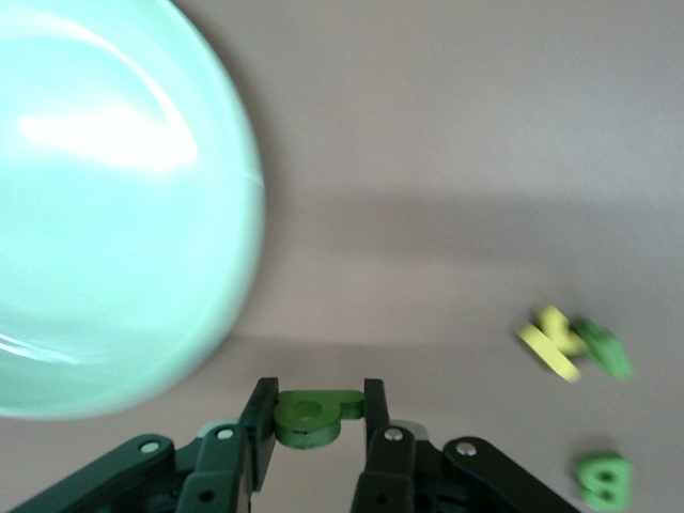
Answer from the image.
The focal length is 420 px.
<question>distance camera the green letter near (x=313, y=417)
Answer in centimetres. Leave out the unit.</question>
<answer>14.7</answer>
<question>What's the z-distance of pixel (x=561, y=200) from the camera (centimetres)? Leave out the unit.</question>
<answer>19.9</answer>
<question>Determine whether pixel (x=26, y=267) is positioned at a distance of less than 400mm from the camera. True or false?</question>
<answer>True</answer>
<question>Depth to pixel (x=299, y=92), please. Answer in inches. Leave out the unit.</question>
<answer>7.3</answer>
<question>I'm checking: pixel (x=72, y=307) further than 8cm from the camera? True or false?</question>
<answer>True</answer>
